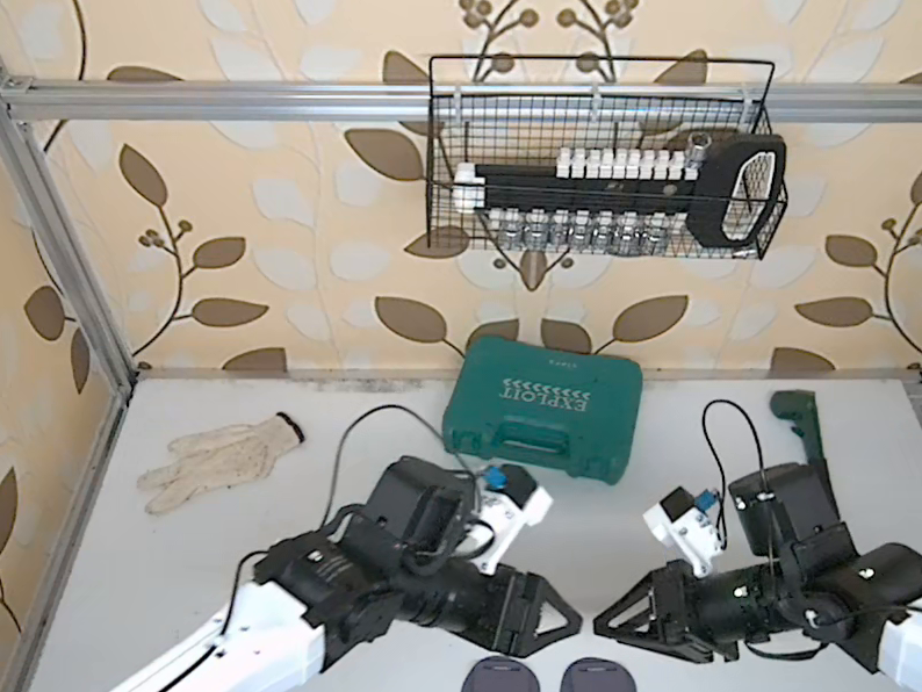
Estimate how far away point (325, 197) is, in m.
1.044
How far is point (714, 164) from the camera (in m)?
0.824
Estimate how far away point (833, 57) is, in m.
0.905
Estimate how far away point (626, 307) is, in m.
1.180
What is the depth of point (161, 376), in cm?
124.6
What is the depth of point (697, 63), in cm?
91.7
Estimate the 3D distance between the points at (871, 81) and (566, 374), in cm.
48.6
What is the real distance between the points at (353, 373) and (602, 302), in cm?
37.1
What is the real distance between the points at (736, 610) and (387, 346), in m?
0.705
